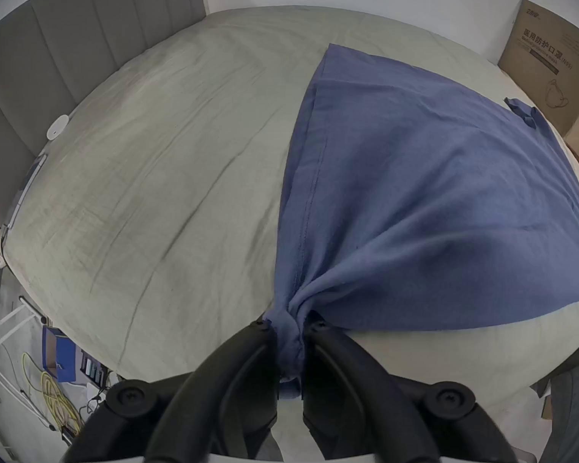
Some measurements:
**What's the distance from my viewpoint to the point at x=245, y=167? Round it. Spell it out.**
Sixteen centimetres.

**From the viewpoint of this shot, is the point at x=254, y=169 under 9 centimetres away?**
No.

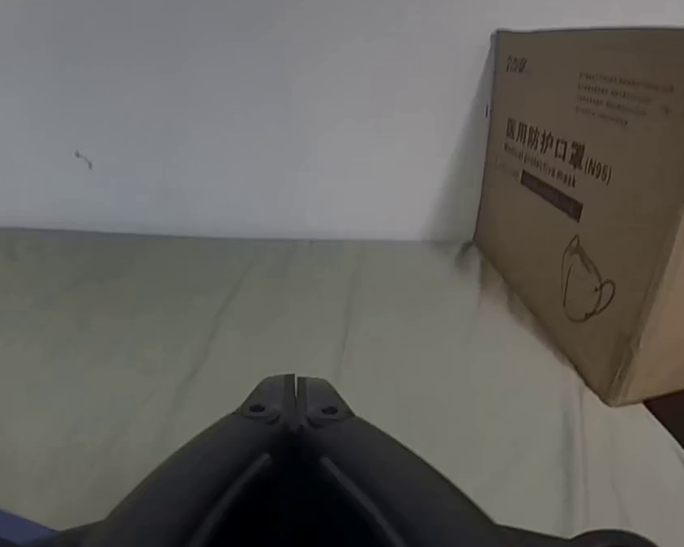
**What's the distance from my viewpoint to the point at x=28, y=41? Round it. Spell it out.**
Seventy-seven centimetres.

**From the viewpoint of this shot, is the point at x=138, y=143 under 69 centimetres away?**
No.

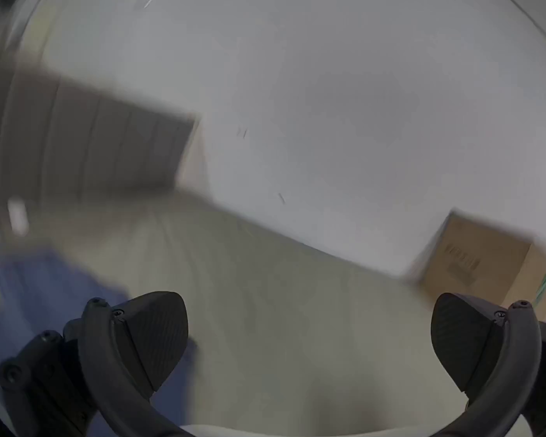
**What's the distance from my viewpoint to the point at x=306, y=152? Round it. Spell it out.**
One hundred six centimetres.

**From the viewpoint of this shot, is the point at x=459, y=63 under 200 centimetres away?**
Yes.

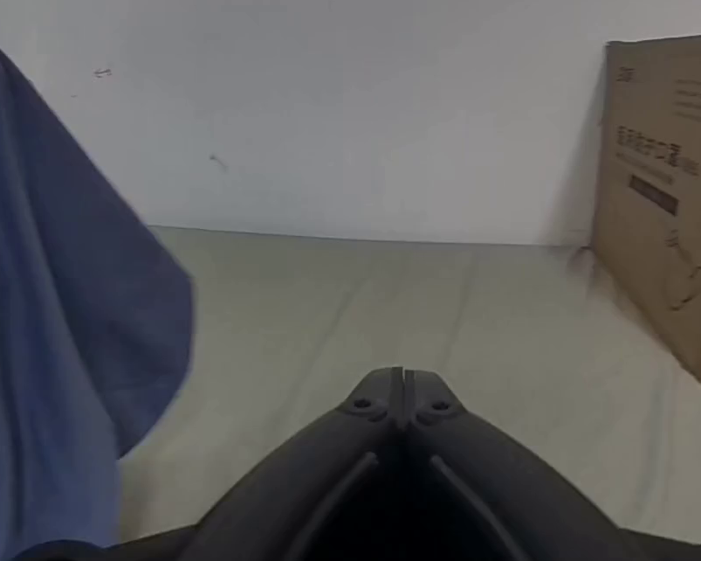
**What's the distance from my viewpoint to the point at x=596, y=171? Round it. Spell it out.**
One hundred seven centimetres.

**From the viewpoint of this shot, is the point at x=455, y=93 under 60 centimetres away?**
No.

